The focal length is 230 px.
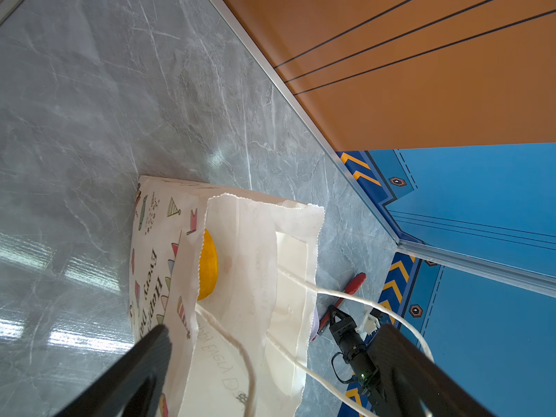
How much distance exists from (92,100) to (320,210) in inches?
13.09

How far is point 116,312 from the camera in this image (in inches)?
14.10

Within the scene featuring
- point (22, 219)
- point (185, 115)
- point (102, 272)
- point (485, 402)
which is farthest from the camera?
point (485, 402)

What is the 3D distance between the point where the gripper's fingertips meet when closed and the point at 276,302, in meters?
0.176

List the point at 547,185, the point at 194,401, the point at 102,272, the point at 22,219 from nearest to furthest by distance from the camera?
1. the point at 194,401
2. the point at 22,219
3. the point at 102,272
4. the point at 547,185

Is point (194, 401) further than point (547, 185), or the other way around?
point (547, 185)

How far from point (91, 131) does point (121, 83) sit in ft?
0.251

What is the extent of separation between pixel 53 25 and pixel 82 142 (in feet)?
0.426

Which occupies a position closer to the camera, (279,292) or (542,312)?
(279,292)

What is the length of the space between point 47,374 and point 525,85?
73.9cm

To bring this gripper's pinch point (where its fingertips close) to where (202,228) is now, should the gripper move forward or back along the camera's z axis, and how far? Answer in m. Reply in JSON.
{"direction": "forward", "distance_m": 0.052}

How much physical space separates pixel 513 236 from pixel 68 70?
97.1 cm

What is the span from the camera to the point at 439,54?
12.98 inches

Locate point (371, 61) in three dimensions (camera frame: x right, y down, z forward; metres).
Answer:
(0.156, -0.229, 0.385)

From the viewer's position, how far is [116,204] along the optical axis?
34.0 cm

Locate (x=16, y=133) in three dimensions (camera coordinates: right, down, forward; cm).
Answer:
(-30.8, -8.3, 27.0)

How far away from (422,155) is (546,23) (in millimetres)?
281

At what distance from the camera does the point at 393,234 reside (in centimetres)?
91.7

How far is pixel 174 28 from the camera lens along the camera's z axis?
1.176 ft

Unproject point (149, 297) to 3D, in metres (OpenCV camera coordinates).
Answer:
(-0.120, 0.078, 0.219)

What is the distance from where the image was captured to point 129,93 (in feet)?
1.093

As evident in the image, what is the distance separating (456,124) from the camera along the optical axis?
1.348ft

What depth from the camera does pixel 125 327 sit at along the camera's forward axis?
36.8cm

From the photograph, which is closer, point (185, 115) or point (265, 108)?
point (185, 115)

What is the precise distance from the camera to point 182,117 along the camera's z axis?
1.254 ft

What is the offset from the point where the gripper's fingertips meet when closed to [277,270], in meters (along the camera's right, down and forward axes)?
(0.000, 0.016, 0.168)

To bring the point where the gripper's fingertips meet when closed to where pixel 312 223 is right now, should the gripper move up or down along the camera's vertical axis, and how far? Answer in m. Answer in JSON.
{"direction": "up", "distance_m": 0.036}
